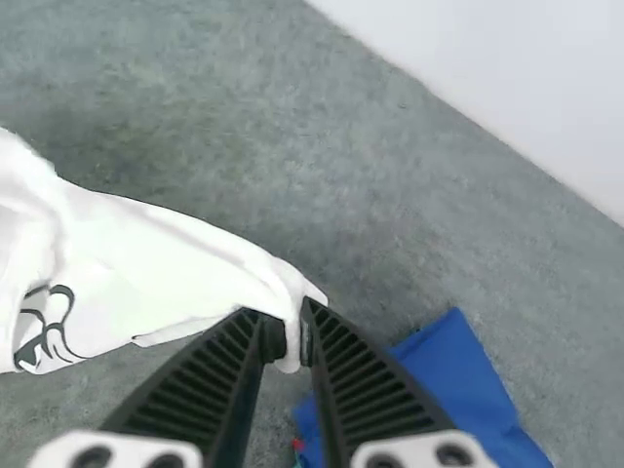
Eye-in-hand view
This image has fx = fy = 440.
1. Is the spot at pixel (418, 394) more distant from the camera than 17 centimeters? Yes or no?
no
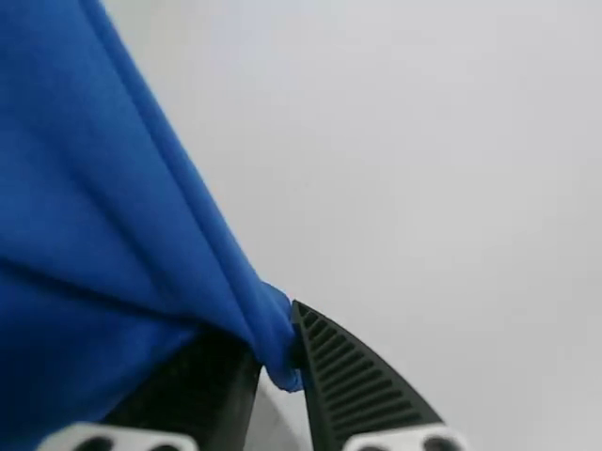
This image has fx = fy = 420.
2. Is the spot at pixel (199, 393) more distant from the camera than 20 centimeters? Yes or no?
no
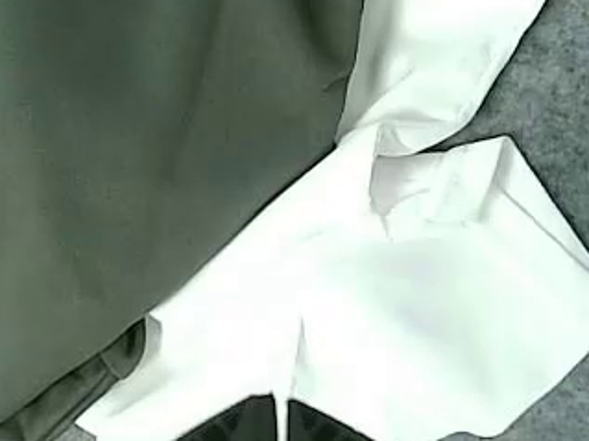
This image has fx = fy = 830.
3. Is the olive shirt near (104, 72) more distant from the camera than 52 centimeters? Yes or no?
no
